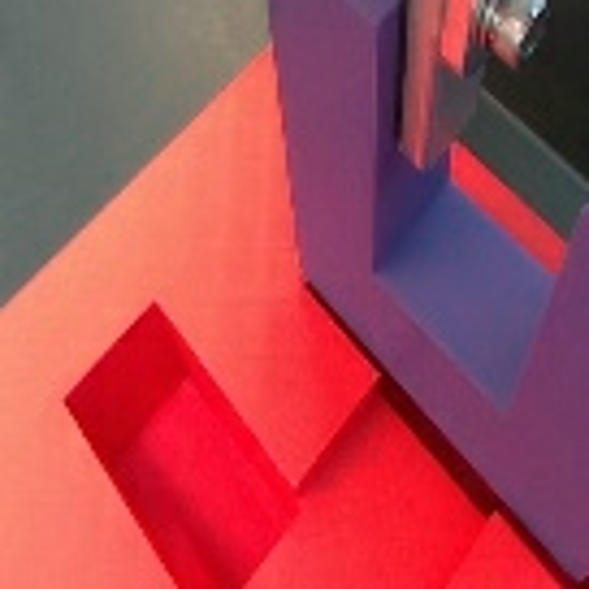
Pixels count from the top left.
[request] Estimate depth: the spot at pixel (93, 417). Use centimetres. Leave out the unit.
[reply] 22
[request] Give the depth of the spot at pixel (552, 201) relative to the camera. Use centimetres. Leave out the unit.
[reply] 27
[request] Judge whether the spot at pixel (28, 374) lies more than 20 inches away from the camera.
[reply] nope
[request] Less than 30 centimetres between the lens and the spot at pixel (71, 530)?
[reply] yep
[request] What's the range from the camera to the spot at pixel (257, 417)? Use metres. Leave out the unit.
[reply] 0.19
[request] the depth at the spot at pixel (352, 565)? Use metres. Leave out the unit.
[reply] 0.19
